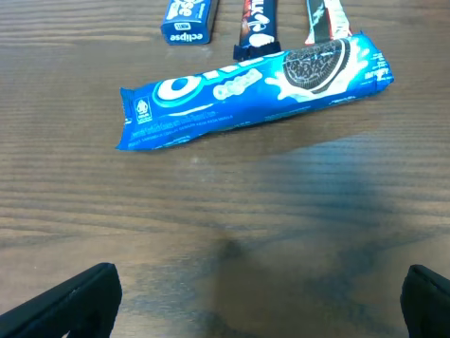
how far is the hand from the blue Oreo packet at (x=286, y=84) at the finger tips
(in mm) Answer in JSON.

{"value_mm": 133}

